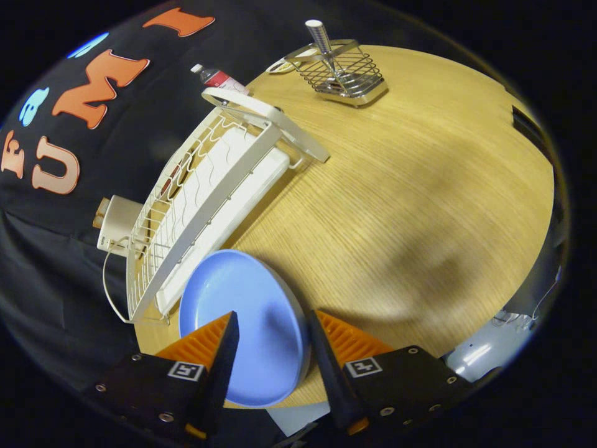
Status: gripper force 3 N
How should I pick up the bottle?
Grip it gently around its body and keep it upright so it doesn't get crushed or tip over.
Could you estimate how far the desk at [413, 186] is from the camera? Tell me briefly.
In this image, the depth of the desk at [413, 186] is roughly 132 millimeters.
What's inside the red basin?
The basin is blue, not red, and it looks empty.
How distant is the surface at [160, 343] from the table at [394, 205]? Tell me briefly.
As the crow flies, the table at [394, 205] to the surface at [160, 343] is 469 millimeters.
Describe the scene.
A light wooden table holds a white dish rack, a blue basin, a metal wire holder and a bottle with a red label. Black cloth with colourful letters hangs behind it. Two gripper fingers with orange inner surfaces reach in from the bottom.
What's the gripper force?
3 N
